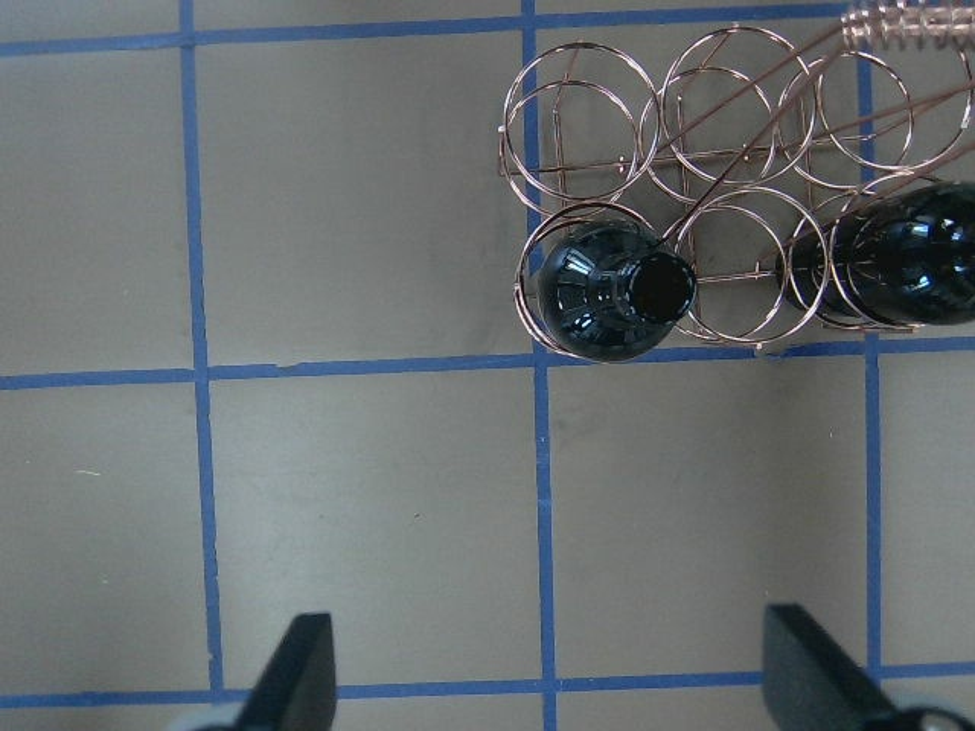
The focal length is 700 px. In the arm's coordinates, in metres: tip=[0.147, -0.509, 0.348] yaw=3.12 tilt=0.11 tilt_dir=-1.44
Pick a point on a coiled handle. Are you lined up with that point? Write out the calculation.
Coiled handle: at (878, 23)
Where the gripper would land: (518, 452)
Error right in the picture ≈ 0.092 m
Error up in the picture ≈ 0.149 m
Picture right, in the arm's axes = (cos(yaw), sin(yaw)) = (cos(3.12), sin(3.12)) = (-1.000, 0.022)
Picture up, in the arm's axes = (-sin(yaw), cos(yaw)) = (-0.022, -1.000)
Move = error right × picture right + error up × picture up = 0.092 × (-1.000, 0.022) + 0.149 × (-0.022, -1.000) = (-0.095, -0.147) m
Target = tip + move = (0.147, -0.509) + (-0.095, -0.147) = (0.052, -0.656) m
Distance to move = √((-0.095)² + (-0.147)²) = 0.175 m
Lined up (within 0.02 m)? 0.175 ≥ 0.02, so no
